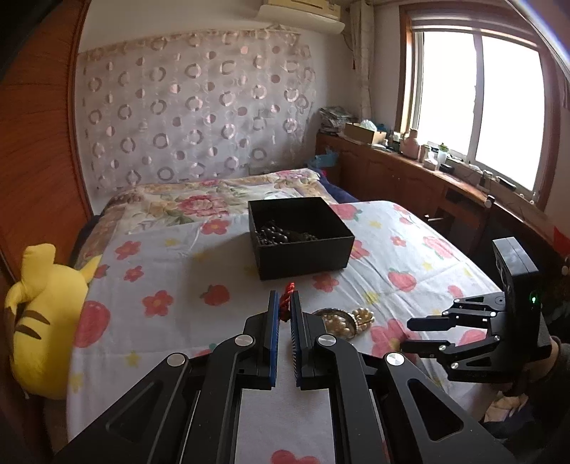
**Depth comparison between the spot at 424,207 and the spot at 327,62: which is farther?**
spot at 327,62

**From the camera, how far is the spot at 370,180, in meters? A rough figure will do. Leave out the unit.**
1.7

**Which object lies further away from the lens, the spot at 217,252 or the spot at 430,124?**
spot at 430,124

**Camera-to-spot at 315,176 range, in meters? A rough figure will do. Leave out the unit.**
1.4

